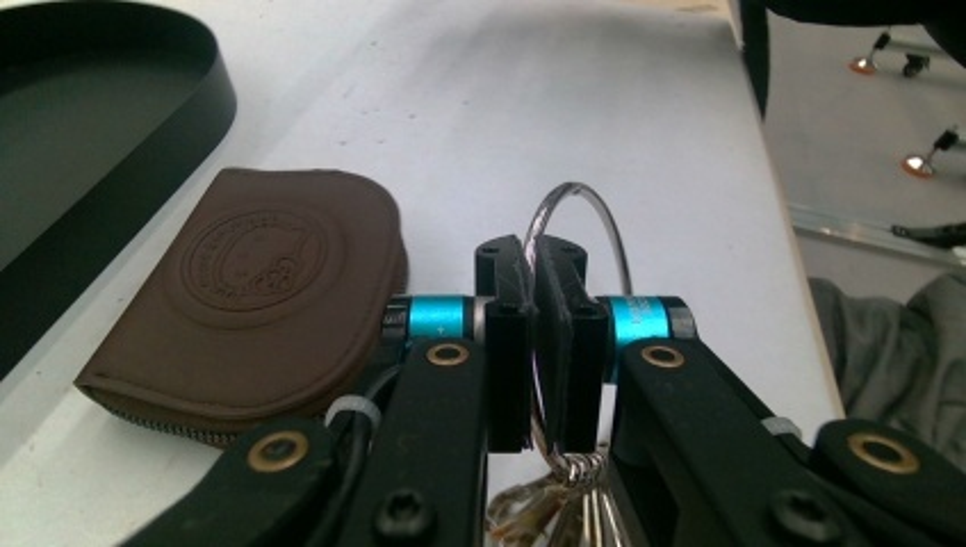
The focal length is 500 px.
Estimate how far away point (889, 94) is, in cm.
157.7
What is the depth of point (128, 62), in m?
0.290
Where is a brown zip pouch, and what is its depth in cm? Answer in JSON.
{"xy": [240, 343], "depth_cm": 14.9}
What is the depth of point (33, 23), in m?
0.276
